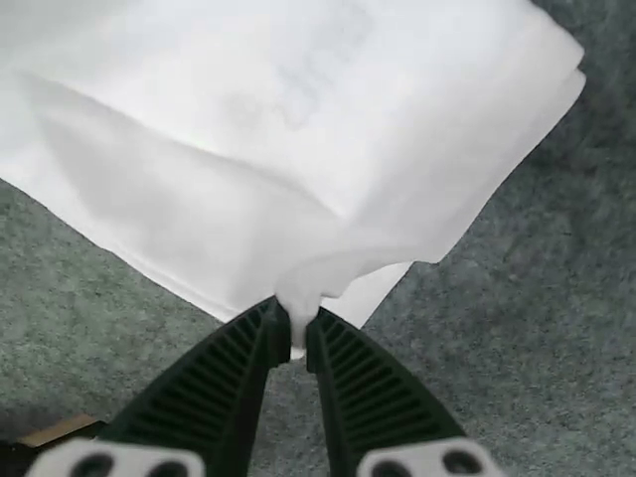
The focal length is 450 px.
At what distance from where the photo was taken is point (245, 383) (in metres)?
0.097

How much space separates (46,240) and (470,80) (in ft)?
0.610

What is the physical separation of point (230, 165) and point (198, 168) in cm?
1.2

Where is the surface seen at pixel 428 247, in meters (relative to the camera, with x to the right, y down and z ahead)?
(0.041, 0.004, 0.181)

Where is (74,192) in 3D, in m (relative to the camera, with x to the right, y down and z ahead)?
(-0.099, -0.018, 0.175)

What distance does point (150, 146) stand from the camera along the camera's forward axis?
164 mm

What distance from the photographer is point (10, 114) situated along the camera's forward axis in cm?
16.2

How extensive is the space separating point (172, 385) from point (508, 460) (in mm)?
230

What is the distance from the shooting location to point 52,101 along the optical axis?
16.0cm

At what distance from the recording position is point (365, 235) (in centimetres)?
17.0

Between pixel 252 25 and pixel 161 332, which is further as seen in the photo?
pixel 161 332

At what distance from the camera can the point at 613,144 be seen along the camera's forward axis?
164mm

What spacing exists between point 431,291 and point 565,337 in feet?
0.224

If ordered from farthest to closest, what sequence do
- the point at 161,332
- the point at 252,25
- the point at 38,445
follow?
1. the point at 38,445
2. the point at 161,332
3. the point at 252,25

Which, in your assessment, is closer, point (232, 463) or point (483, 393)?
point (232, 463)

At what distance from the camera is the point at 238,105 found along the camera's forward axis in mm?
164

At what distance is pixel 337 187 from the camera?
0.163 meters

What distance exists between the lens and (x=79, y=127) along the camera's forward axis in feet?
0.534

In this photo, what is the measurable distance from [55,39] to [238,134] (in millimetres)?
71

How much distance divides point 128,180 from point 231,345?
0.095m

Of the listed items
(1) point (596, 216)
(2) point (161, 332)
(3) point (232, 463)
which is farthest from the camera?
(2) point (161, 332)

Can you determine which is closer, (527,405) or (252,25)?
(252,25)

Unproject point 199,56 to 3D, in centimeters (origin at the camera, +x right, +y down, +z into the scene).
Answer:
(-4.5, -6.4, 15.7)
